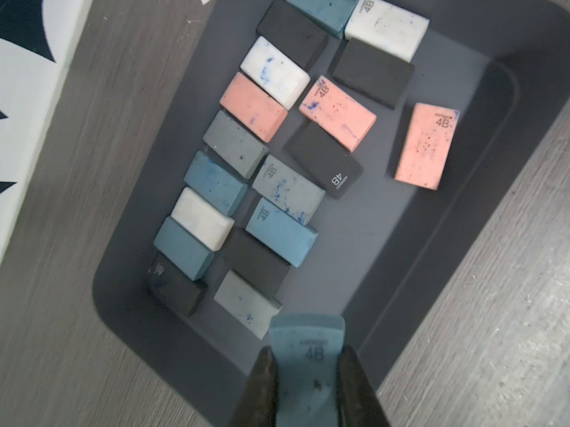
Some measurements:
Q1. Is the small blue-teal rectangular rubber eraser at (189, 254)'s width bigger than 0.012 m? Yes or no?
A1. Yes.

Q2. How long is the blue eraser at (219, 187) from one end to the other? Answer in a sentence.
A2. That's around 0.046 m.

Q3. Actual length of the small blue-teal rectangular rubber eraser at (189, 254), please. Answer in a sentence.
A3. That's around 0.046 m.

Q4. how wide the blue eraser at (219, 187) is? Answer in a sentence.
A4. I'd estimate 0.025 m.

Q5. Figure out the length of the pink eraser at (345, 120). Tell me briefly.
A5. Maybe 0.045 m.

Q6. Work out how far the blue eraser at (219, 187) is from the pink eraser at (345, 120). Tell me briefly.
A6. Close to 0.096 m.

